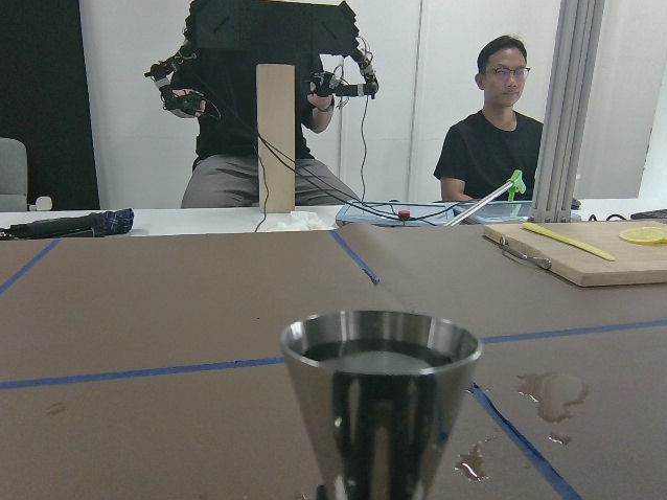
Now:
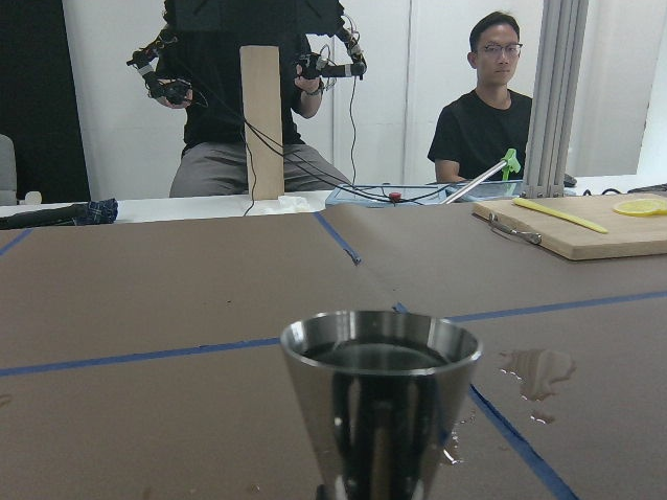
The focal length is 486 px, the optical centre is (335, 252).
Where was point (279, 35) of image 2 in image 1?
[295, 54]
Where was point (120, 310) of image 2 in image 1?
[154, 322]
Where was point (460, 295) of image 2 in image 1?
[476, 318]
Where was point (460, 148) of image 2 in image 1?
[466, 166]
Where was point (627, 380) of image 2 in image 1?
[637, 405]
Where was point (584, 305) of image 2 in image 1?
[595, 332]
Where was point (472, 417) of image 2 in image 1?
[494, 436]
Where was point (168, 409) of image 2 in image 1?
[210, 420]
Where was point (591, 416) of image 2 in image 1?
[604, 439]
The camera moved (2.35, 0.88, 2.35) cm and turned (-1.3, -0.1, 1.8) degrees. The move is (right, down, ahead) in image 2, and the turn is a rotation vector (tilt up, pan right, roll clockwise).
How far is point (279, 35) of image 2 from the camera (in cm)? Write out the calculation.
Same point in image 1: (295, 54)
Lens distortion: small
With the camera's turn undone = (295, 54) rotated by (1.3, 0.1, -1.8) degrees = (289, 42)
Disparity in x = 289 - 279 = 10 px
Pixels from centre = 289 - 335 = -46 px
Depth = (focal length · move right - pixels from centre · move ahead) / disparity = (486 · 2.35 - (-46) · 2.35) / 10 = (1142.1 - (-108.1)) / 10 = 1250.2 / 10 = 125.0 cm
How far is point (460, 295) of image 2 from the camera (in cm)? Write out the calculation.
Same point in image 1: (476, 318)
Lens distortion: small
With the camera's turn undone = (476, 318) rotated by (1.3, 0.1, -1.8) degrees = (478, 302)
Disparity in x = 478 - 460 = 18 px
Pixels from centre = 478 - 335 = 143 px
Depth = (focal length · move right - pixels from centre · move ahead) / disparity = (486 · 2.35 - 143 · 2.35) / 18 = (1142.1 - 336.05) / 18 = 806.05 / 18 = 44.8 cm
